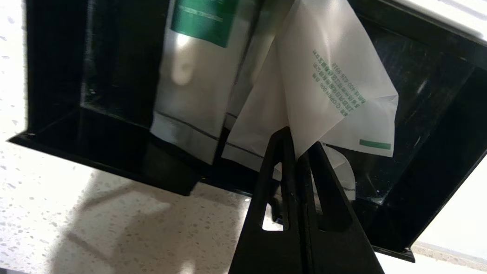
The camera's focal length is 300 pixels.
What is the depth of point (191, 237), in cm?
24.0
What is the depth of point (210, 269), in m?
0.256
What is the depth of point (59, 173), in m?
0.213
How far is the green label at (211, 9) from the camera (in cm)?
12.8
